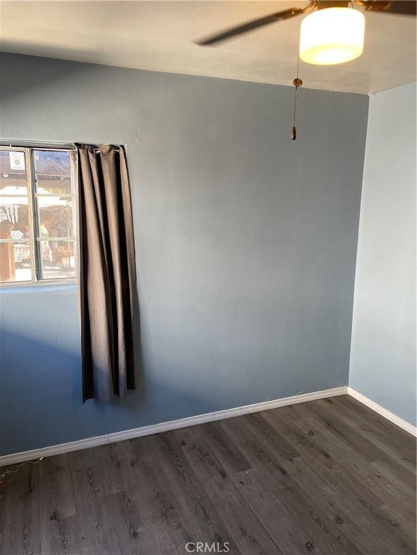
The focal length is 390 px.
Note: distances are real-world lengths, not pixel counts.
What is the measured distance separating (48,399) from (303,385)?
6.48 ft

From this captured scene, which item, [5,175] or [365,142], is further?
[365,142]

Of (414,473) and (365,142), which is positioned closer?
(414,473)

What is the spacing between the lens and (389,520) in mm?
2049

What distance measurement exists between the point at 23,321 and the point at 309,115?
2438 millimetres

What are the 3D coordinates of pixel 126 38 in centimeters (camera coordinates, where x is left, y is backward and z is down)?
(41, -197, -120)

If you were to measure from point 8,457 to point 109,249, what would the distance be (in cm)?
145

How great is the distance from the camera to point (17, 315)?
2371mm

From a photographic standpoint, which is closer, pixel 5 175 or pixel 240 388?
pixel 5 175

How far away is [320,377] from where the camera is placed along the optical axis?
10.9 ft

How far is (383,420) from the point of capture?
298cm

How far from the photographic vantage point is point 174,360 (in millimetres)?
2811

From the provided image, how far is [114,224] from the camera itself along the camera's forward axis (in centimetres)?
243

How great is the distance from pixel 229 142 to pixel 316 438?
2.16 metres

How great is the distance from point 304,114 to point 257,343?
176 cm

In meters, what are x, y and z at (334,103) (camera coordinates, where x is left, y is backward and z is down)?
(-0.95, -2.95, -1.31)

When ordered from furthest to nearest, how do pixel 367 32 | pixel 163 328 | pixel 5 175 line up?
pixel 163 328 → pixel 5 175 → pixel 367 32

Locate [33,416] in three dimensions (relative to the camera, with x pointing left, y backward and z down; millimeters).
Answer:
(1110, -2486, 884)

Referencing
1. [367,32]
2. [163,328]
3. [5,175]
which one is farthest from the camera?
[163,328]

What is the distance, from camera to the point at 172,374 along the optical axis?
9.26ft

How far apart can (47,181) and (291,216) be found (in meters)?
1.72

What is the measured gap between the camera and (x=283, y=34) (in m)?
1.91

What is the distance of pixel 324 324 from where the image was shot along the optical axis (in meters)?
3.26
